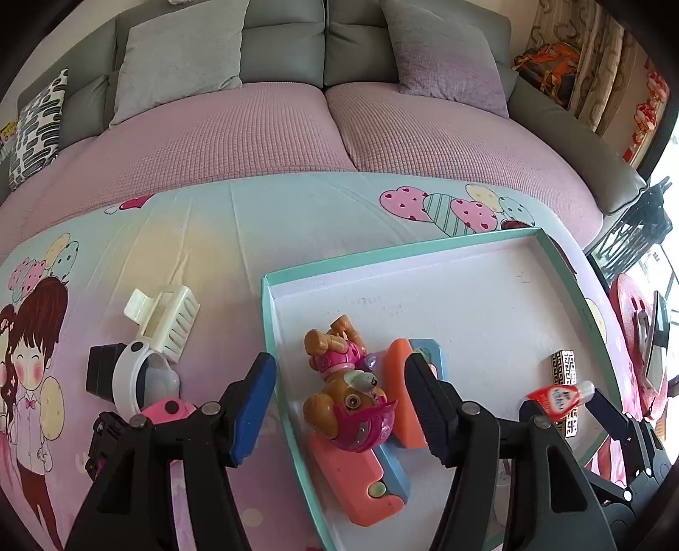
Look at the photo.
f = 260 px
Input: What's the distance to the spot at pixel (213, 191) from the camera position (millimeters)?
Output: Approximately 250 mm.
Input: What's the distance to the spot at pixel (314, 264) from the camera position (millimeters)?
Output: Approximately 171 mm.
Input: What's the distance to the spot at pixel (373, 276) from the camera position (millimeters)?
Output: Approximately 201 mm.
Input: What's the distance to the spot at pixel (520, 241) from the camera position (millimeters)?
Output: Approximately 227 mm.
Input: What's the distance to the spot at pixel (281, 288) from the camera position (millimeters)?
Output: Approximately 179 mm.
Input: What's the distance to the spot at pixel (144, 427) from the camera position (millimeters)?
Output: Approximately 58 mm.
